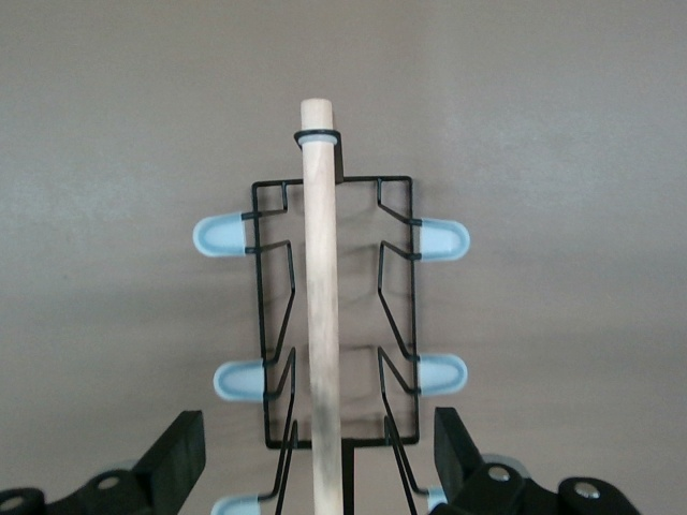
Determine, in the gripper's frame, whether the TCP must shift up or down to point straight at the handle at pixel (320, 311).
up
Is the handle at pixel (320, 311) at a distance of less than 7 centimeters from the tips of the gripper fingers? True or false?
true
